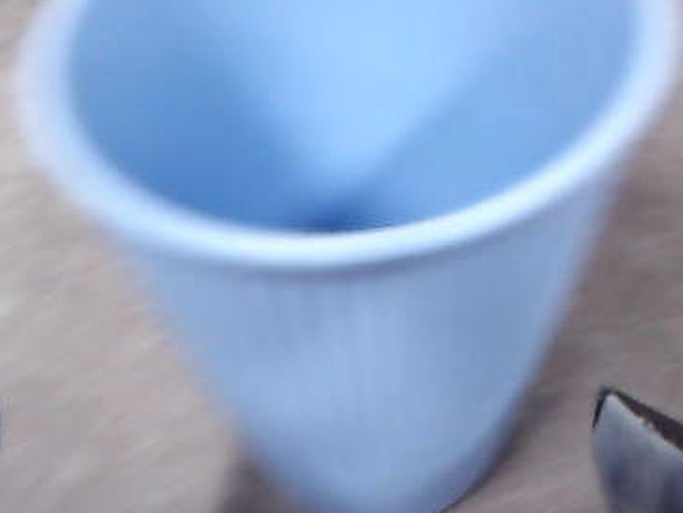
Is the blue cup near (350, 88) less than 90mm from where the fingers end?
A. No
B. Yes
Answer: B. Yes
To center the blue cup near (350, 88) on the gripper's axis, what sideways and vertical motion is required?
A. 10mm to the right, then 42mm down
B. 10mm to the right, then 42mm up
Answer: B. 10mm to the right, then 42mm up
